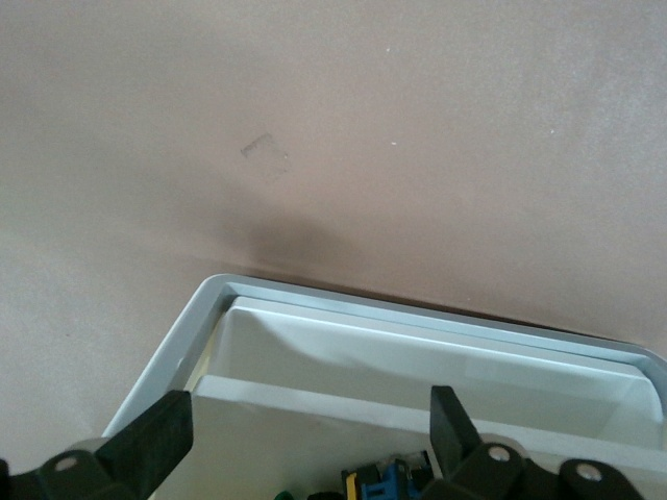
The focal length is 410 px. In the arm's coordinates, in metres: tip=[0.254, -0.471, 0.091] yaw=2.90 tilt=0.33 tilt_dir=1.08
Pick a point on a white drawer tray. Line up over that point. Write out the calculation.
White drawer tray: at (272, 443)
Spot straight below the gripper: (330, 306)
Offset right in the image ≈ -0.020 m
Offset up in the image ≈ -0.030 m
Image right, in the arm's axes = (cos(yaw), sin(yaw)) = (cos(2.90), sin(2.90)) = (-0.971, 0.239)
Image up, in the arm's axes = (-sin(yaw), cos(yaw)) = (-0.239, -0.971)
Move = offset right * image right + offset up * image up = -0.020 * (-0.971, 0.239) + (-0.030) * (-0.239, -0.971) = (0.027, 0.024) m
Target = tip + move = (0.254, -0.471) + (0.027, 0.024) = (0.281, -0.447) m
Length of the move = sqrt(0.027^2 + 0.024^2) = 0.036 m
Lined up already (within 0.02 m)? 0.036 >= 0.02, so no
